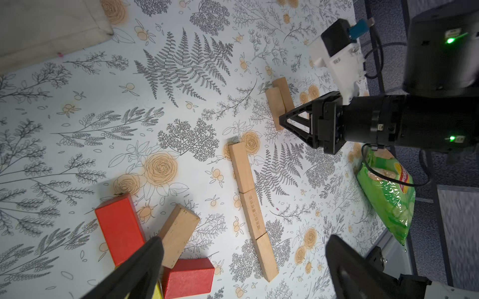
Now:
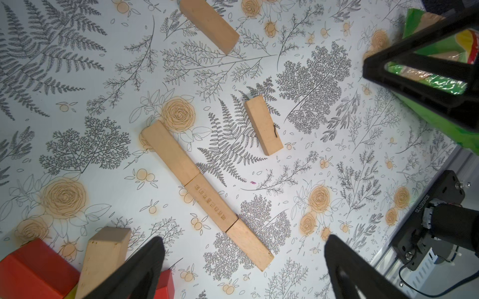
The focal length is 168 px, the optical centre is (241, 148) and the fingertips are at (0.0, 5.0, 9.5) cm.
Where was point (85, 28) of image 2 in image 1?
[220, 66]
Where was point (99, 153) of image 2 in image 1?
[196, 146]
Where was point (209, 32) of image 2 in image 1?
[282, 101]
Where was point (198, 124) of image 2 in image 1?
[259, 154]
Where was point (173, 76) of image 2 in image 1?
[255, 118]
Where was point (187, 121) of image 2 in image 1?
[253, 149]
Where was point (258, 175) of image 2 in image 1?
[281, 205]
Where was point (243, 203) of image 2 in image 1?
[268, 222]
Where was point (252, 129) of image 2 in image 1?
[286, 171]
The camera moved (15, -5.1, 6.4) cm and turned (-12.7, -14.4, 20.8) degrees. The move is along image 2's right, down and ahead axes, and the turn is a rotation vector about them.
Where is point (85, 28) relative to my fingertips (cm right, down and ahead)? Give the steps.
In image 1: (220, 66)
Lens distortion: small
With the camera's turn undone = (220, 66) rotated by (12.7, 14.4, -20.8) degrees = (223, 24)
Disparity in x = 223 - 85 = 138 px
Pixels from centre = 223 - 241 = -18 px
Depth = (focal length × move right - pixels from centre × move ahead) / disparity = (168 × 15 - (-18) × 6.4) / 138 = (2520 - (-115.2)) / 138 = 2635.2 / 138 = 19.1 cm
Right of the camera ≈ -17.8 cm
Down from the camera ≈ -12.8 cm
Offset = (right, down, depth) - fingertips = (-17.8, -12.8, 19.1) - (0.0, 5.0, 9.5) = (-17.8, -17.8, 9.6) cm
Is that point where the fingertips would close? no
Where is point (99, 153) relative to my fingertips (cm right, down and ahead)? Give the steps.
In image 1: (196, 146)
Lens distortion: small
With the camera's turn undone = (196, 146) rotated by (12.7, 14.4, -20.8) degrees = (234, 118)
Disparity in x = 234 - 99 = 135 px
Pixels from centre = 234 - 241 = -7 px
Depth = (focal length × move right - pixels from centre × move ahead) / disparity = (168 × 15 - (-7) × 6.4) / 135 = (2520 - (-44.8)) / 135 = 2564.8 / 135 = 19.0 cm
Right of the camera ≈ -16.2 cm
Down from the camera ≈ 0.5 cm
Offset = (right, down, depth) - fingertips = (-16.2, 0.5, 19.0) - (0.0, 5.0, 9.5) = (-16.2, -4.5, 9.5) cm
Is that point where the fingertips would close? no
